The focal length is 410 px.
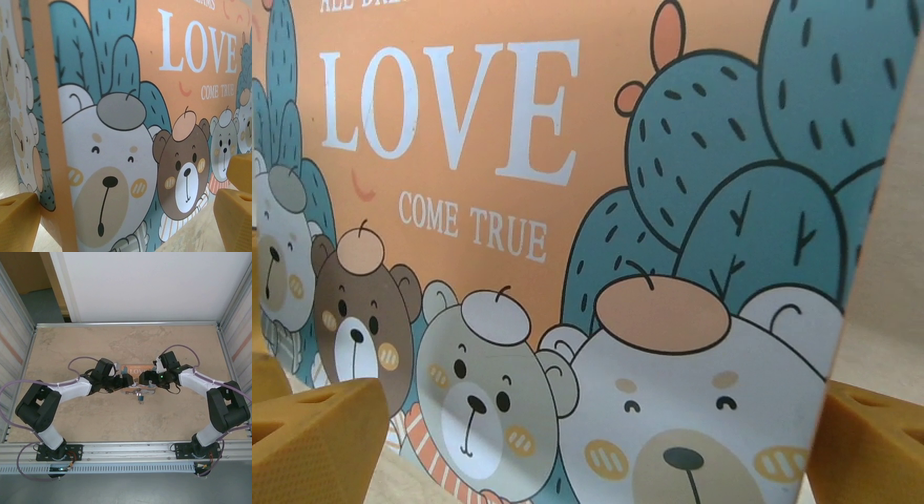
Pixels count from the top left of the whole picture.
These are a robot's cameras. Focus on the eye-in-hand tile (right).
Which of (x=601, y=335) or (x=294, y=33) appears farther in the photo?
(x=294, y=33)

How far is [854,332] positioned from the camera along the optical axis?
4.38 inches

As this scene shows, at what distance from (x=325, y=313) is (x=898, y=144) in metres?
0.16

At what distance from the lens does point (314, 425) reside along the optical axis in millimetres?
71

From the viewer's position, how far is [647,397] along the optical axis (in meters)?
0.07

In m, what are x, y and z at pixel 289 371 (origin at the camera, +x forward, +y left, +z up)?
(0.136, 0.101, -0.041)

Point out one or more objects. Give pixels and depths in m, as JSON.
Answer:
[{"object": "box", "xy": [567, 241], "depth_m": 0.067}]

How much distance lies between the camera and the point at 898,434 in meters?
0.07

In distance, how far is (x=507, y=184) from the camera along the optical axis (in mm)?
72

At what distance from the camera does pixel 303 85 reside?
0.334 ft

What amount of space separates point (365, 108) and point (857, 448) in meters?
0.12

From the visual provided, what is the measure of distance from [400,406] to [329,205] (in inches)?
2.13

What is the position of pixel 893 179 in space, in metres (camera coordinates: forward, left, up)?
(0.103, -0.077, 0.018)

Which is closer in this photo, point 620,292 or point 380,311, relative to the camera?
point 620,292

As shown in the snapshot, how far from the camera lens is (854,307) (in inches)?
4.35

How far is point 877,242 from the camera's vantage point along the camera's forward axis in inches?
4.17
